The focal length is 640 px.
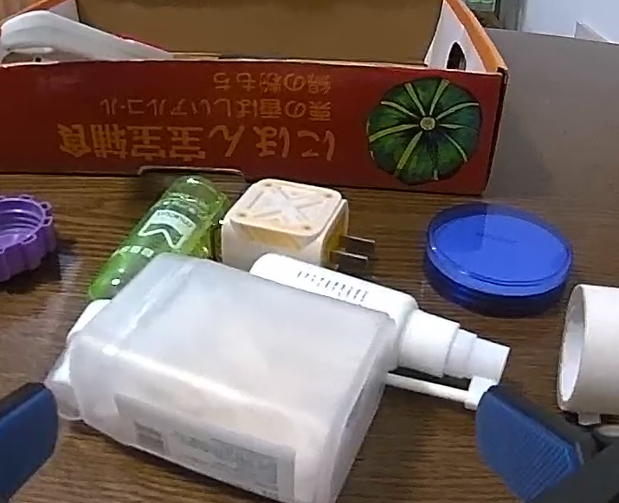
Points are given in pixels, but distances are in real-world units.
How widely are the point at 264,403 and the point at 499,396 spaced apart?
2.63 inches

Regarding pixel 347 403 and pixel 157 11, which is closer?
pixel 347 403

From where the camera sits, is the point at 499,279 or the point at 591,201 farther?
the point at 591,201

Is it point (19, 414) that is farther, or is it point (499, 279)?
point (499, 279)

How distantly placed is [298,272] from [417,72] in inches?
5.17

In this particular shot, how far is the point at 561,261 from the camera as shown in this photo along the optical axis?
26.7cm

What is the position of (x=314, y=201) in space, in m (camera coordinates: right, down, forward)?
(0.002, -0.021, 0.269)

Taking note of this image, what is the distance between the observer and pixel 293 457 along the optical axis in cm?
16.2

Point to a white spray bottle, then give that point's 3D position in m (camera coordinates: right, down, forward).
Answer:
[379,315], at (0.022, 0.020, 0.197)

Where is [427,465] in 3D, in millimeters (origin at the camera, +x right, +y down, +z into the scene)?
(38, 68, 195)

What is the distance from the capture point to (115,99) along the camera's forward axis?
0.323 metres

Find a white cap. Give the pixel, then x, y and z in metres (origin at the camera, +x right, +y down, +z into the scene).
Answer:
(609,350), at (0.095, 0.031, 0.186)

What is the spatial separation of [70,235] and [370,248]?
0.484 ft

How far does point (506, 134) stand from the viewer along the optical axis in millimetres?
418

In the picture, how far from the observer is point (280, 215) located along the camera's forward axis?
0.851 ft

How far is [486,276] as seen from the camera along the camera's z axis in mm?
258

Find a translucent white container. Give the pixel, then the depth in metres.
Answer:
(232,376), 0.173 metres

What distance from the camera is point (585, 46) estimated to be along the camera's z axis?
2.139 feet

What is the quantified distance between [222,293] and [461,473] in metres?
0.095

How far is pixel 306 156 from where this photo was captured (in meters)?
0.337
